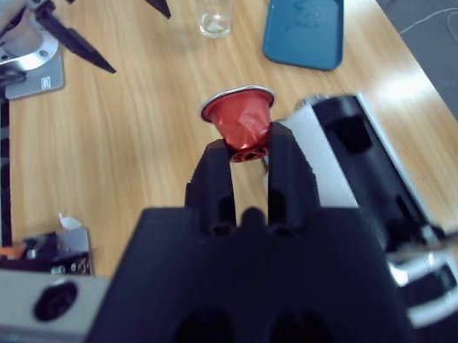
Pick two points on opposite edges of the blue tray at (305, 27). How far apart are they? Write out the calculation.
Actual span ≈ 16.9 cm
Edges: (267, 18), (343, 31)
Span in the image = sqrt((343 - 267)^2 + (31 - 18)^2) = 77 px
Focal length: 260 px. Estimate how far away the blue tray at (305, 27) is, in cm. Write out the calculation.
Depth = focal length * actual span / span in the image = 260 * 16.9 / 77 = 57.1 cm
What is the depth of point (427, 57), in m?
1.58
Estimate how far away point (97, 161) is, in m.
0.42
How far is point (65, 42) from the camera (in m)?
0.24
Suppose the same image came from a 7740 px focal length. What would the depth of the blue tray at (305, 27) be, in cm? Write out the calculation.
Depth = focal length * actual span / span in the image = 7740 * 16.9 / 77 = 1698.8 cm
